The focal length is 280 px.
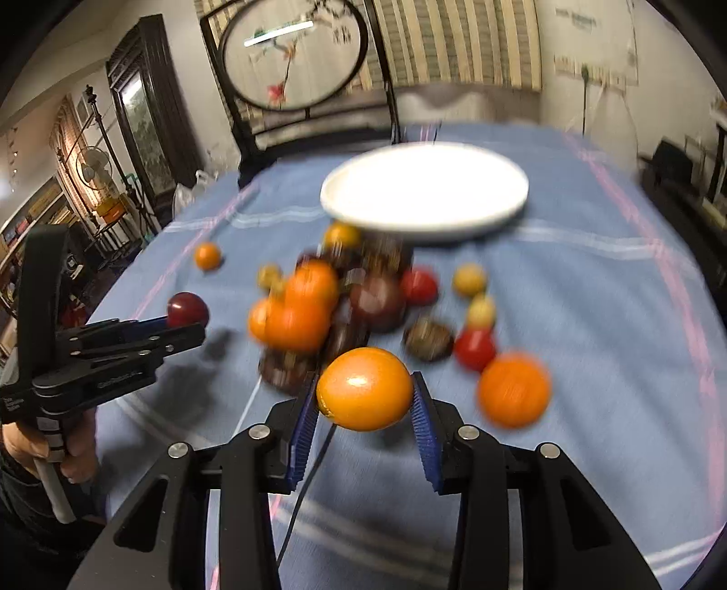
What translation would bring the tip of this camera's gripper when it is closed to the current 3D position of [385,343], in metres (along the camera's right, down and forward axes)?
(0.014, -0.011, 0.076)

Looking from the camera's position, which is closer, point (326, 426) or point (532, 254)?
point (326, 426)

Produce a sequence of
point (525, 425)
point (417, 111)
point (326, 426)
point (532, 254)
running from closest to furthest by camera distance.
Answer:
1. point (525, 425)
2. point (326, 426)
3. point (532, 254)
4. point (417, 111)

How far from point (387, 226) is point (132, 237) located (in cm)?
292.9

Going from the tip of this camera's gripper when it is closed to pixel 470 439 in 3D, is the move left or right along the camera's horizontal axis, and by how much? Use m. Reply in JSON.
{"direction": "right", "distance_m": 0.029}

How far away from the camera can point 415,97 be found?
0.891m

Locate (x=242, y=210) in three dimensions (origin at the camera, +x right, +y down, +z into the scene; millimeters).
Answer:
(-208, -167, 421)

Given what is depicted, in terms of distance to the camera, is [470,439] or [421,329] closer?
[470,439]

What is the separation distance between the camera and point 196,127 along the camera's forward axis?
47.04 inches

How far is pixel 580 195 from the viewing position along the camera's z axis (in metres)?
0.284

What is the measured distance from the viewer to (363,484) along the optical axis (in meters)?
0.138

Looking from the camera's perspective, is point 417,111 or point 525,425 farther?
point 417,111

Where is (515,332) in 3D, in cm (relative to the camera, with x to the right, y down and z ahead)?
(11.0, 1.7, 18.3)

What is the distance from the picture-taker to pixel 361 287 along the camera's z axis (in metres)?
0.199

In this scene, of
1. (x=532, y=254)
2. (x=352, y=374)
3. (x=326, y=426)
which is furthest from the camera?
(x=532, y=254)

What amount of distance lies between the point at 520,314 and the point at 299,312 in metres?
0.162

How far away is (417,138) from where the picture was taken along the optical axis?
1.684 feet

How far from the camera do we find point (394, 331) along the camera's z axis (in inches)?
8.27

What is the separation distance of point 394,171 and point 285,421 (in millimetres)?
400

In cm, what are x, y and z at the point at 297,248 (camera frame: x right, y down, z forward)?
(-7.7, -7.0, 31.1)

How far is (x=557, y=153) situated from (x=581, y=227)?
0.943 feet

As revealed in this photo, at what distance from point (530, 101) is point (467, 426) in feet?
4.080

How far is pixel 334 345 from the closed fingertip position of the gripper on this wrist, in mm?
58

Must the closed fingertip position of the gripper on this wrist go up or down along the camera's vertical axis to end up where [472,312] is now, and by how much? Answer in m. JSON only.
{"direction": "up", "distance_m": 0.034}

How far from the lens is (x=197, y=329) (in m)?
0.190

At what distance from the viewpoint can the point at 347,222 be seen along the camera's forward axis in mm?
268

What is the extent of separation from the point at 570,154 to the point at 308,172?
525 millimetres
